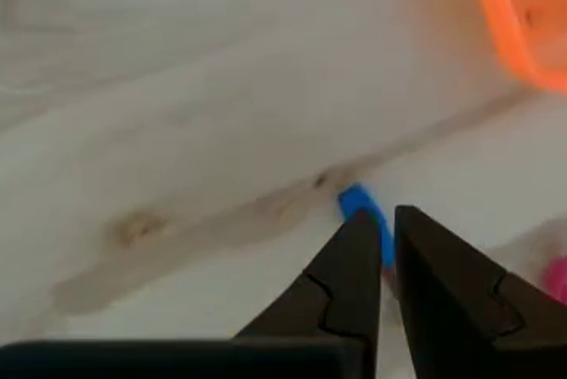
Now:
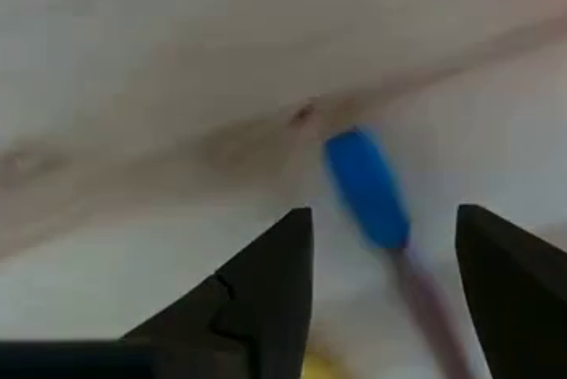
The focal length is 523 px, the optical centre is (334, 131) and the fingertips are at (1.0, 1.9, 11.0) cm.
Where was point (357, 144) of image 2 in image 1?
[357, 195]
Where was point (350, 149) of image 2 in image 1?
[353, 199]
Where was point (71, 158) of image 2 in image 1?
[168, 221]
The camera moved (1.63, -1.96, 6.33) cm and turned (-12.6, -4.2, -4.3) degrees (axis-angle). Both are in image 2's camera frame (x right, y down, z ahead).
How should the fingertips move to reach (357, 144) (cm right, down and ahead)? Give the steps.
In image 1: (357, 195)
Lens distortion: small
Corrected for the turn = (357, 195) rotated by (12.6, 4.2, 4.3) degrees = (395, 83)
Disparity in y = 83 - 144 = -61 px
Pixels from centre = 83 - 131 = -48 px
Depth = (focal length * move down - pixels from centre * move ahead) / disparity = (523 * (-1.96) - (-48) * 6.33) / (-61) = (-1025.08 - (-303.84)) / (-61) = -721.24 / (-61) = 11.8 cm
Right of the camera = (x - centre x) * depth / focal length = (357 - 334) * 11.8 / 523 = 0.5 cm
Down from the camera = (y - centre y) * depth / focal length = (144 - 131) * 11.8 / 523 = 0.3 cm
From the fingertips = (right, down, depth) - fingertips = (0.5, 0.3, 11.8) - (1.0, 1.9, 11.0) = (-0.5, -1.6, 0.8) cm
Between the fingers? maybe
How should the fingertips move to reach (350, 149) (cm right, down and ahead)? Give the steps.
In image 1: (353, 199)
Lens distortion: small
Corrected for the turn = (353, 199) rotated by (12.6, 4.2, 4.3) degrees = (391, 86)
Disparity in y = 86 - 149 = -63 px
Pixels from centre = 86 - 131 = -45 px
Depth = (focal length * move down - pixels from centre * move ahead) / disparity = (523 * (-1.96) - (-45) * 6.33) / (-63) = (-1025.08 - (-284.85)) / (-63) = -740.23 / (-63) = 11.7 cm
Right of the camera = (x - centre x) * depth / focal length = (350 - 334) * 11.7 / 523 = 0.4 cm
Down from the camera = (y - centre y) * depth / focal length = (149 - 131) * 11.7 / 523 = 0.4 cm
From the fingertips = (right, down, depth) - fingertips = (0.4, 0.4, 11.7) - (1.0, 1.9, 11.0) = (-0.6, -1.5, 0.7) cm
Between the fingers? maybe
